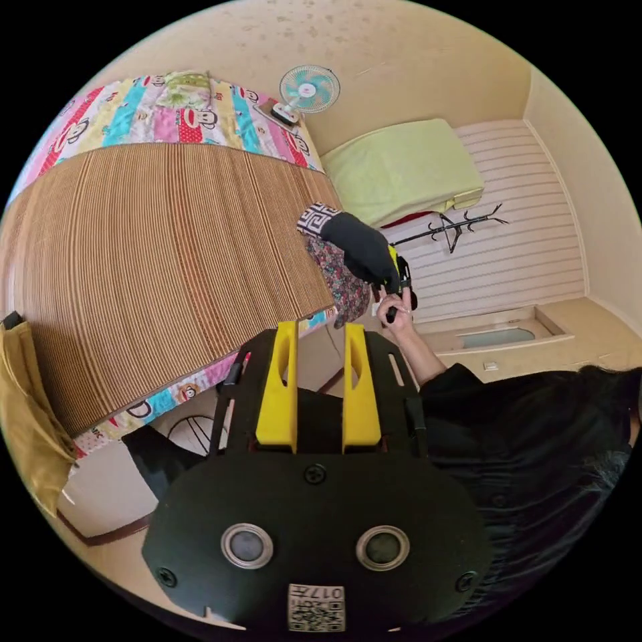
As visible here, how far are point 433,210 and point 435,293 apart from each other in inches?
39.62

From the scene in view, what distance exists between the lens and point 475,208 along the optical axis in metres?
1.438

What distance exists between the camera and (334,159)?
169.8 cm

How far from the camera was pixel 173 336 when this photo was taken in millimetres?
385

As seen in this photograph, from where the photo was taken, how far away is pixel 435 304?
7.072ft

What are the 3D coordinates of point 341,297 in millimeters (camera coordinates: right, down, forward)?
(87, -144, 898)

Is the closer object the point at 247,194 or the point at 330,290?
the point at 247,194

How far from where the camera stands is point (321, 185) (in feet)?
3.286

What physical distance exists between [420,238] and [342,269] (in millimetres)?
1639

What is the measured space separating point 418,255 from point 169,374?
8.087 feet

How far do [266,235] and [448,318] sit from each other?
7.738 ft

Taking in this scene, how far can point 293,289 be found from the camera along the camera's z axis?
718mm

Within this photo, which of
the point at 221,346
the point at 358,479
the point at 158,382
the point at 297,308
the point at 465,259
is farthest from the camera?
the point at 465,259

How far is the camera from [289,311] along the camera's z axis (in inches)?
26.97

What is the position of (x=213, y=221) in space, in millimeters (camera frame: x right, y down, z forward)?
(-359, -347, 500)

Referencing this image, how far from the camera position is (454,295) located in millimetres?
1988

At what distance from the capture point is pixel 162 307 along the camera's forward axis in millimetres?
372

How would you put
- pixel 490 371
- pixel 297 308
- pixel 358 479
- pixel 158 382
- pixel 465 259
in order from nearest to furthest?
pixel 358 479 < pixel 158 382 < pixel 297 308 < pixel 490 371 < pixel 465 259

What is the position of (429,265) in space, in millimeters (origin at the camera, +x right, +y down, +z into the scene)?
(1279, -758, 2010)

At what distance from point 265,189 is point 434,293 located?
2191 mm

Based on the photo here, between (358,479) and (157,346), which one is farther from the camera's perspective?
(157,346)

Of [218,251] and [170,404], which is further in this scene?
[218,251]

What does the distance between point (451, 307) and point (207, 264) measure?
2525mm
